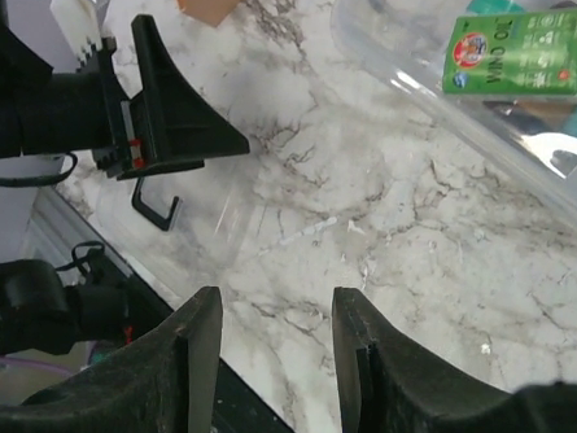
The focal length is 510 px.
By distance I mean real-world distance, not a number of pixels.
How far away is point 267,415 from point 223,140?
0.24 m

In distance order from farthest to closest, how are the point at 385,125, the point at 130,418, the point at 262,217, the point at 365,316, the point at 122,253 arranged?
the point at 122,253 → the point at 262,217 → the point at 385,125 → the point at 365,316 → the point at 130,418

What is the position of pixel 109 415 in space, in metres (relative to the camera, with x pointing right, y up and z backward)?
(-0.022, -0.024, -0.061)

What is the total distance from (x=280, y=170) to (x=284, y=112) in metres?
0.05

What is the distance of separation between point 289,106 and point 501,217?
209mm

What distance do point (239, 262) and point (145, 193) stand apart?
0.567 ft

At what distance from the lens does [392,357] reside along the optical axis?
0.09 meters

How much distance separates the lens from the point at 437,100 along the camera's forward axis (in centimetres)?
22.5

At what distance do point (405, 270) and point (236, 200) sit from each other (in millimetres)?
188

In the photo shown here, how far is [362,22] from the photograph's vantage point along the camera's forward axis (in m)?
0.27

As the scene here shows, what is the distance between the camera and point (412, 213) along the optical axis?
36.3cm

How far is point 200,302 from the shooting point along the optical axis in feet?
0.42

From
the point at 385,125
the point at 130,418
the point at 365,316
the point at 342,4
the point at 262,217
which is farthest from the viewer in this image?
the point at 262,217

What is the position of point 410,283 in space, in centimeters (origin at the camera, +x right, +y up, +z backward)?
(8.7, -4.8, -36.0)

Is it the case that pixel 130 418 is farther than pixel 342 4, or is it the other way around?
pixel 342 4

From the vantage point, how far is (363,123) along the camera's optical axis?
398mm

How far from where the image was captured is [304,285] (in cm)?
42.3

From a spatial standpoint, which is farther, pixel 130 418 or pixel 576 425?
pixel 130 418

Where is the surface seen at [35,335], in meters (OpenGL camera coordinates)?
(-0.243, -0.114, -0.489)

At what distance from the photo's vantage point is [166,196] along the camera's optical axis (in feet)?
1.83

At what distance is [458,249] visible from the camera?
339mm

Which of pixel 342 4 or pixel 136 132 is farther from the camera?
pixel 136 132

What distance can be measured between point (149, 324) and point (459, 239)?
0.36m
